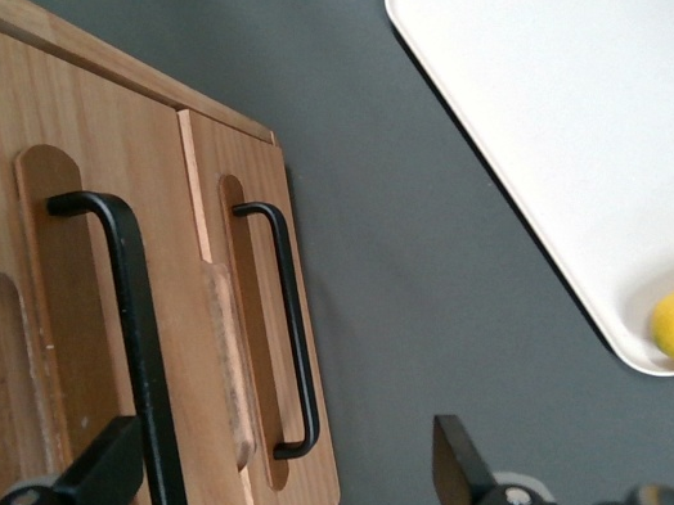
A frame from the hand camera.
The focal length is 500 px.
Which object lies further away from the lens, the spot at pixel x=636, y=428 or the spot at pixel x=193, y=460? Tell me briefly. The spot at pixel x=636, y=428.
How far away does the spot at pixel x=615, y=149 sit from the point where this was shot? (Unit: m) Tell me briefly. 0.378 metres.
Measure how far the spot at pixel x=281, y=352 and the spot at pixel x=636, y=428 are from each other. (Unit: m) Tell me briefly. Just about 0.277 metres.
